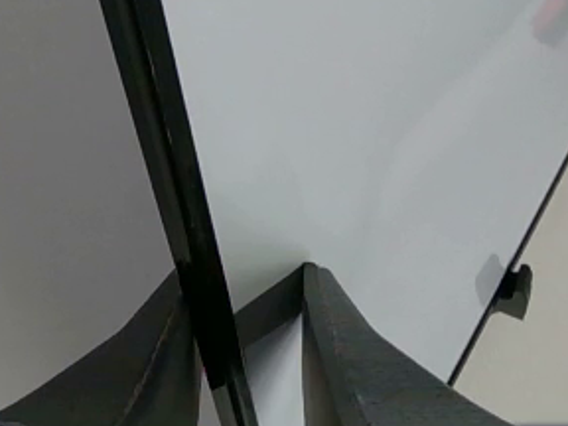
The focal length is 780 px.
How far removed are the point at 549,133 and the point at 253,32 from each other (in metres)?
0.214

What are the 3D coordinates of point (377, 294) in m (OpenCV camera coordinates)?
(0.022, 0.019, 0.186)

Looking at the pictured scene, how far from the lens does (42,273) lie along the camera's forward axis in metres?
0.240

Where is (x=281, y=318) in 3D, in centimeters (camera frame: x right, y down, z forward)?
(-0.1, 1.9, 14.4)

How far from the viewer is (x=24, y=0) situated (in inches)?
9.68

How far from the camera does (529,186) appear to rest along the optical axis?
0.299 metres

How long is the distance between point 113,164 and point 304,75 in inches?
5.51

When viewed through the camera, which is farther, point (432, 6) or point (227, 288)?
point (432, 6)

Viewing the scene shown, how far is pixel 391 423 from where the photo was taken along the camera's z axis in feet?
0.257

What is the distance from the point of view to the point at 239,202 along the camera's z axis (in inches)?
4.84

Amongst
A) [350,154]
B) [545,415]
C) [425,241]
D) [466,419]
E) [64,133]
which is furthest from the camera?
[545,415]

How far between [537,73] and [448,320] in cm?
9.0

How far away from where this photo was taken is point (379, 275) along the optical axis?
0.606 feet

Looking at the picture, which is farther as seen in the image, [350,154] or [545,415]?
[545,415]

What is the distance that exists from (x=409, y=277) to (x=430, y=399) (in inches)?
4.71

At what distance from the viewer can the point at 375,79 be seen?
156mm

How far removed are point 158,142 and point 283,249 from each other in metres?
0.040

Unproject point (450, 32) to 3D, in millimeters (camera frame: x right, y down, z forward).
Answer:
(40, -43, 187)

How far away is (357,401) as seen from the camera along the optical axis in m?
0.085

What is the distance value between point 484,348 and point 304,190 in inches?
9.46

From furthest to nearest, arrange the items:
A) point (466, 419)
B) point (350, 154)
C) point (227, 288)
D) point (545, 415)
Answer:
point (545, 415) > point (350, 154) > point (227, 288) > point (466, 419)

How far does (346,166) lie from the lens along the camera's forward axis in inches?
6.05

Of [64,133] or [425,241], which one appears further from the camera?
[64,133]
